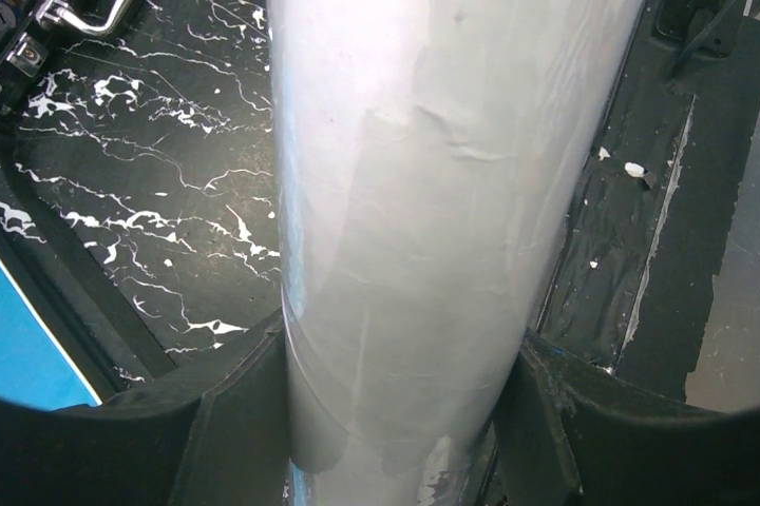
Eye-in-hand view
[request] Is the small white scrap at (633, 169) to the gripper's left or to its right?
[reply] right
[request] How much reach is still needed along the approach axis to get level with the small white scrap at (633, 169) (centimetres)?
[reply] roughly 22.1 cm
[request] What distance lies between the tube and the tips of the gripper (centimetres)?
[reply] roughly 9.5 cm
